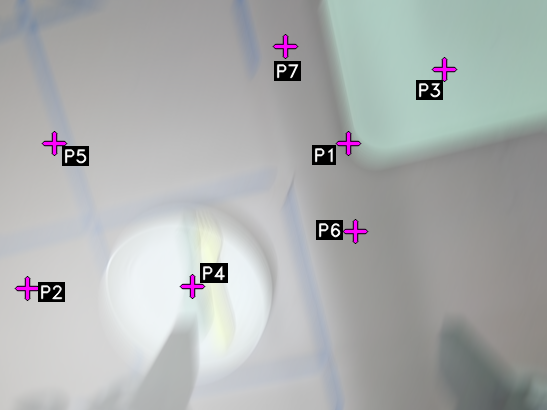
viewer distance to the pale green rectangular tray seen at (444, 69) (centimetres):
42.6
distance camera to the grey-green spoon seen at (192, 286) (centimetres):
48.2
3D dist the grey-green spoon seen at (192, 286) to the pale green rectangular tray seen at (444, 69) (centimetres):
38.0
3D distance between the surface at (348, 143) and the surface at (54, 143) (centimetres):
34.7
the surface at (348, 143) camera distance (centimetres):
44.8
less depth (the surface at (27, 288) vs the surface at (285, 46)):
surface at (285, 46)
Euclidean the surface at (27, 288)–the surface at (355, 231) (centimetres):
41.8
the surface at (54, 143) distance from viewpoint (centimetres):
47.0
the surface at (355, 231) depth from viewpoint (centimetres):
46.3
